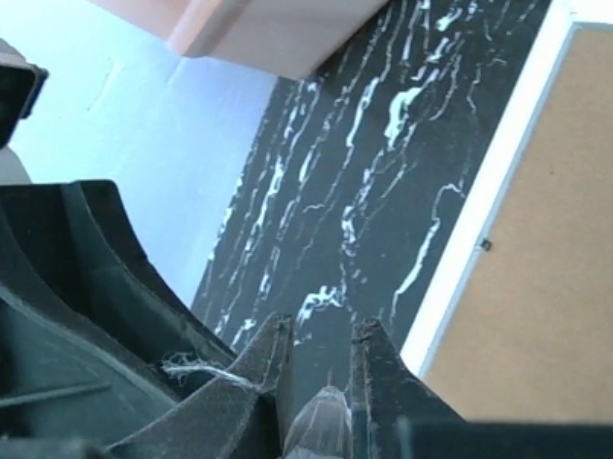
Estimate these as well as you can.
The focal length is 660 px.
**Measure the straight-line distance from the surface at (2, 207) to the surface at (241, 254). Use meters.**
0.376

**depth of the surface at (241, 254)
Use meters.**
0.618

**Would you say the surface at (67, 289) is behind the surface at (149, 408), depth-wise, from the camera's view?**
yes

